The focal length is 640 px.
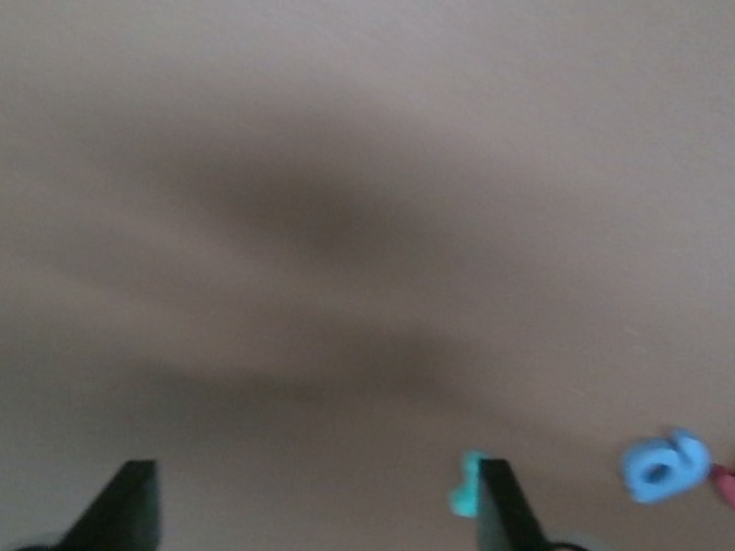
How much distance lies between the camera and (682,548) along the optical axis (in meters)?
0.292

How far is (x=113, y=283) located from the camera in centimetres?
22.7

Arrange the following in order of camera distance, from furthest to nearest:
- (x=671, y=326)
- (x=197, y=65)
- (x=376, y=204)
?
(x=671, y=326) > (x=376, y=204) > (x=197, y=65)

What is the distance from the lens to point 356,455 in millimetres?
261

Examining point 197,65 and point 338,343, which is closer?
point 197,65

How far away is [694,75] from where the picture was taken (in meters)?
0.218

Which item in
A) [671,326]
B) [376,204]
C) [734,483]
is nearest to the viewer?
[376,204]

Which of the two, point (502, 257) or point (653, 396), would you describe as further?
point (653, 396)

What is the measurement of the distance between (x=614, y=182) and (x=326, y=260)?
0.107m

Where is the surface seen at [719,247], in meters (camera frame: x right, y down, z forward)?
(0.132, -0.011, 0.242)

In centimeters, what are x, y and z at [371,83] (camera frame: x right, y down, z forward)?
(0.1, -6.4, 21.0)

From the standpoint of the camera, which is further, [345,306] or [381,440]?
[381,440]

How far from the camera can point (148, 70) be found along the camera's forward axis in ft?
0.667

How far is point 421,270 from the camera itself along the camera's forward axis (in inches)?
9.26

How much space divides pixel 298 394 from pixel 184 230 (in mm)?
76

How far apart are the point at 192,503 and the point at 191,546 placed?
0.022m

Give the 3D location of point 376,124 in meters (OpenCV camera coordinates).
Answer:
(0.003, -0.051, 0.215)

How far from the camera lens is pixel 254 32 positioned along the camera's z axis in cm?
20.2

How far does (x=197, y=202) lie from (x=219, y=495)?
4.78 inches

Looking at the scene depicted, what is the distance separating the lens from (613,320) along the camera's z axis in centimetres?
24.9

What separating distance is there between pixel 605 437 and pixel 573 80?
0.476 ft

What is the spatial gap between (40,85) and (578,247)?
19.4cm

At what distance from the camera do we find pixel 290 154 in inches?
8.53
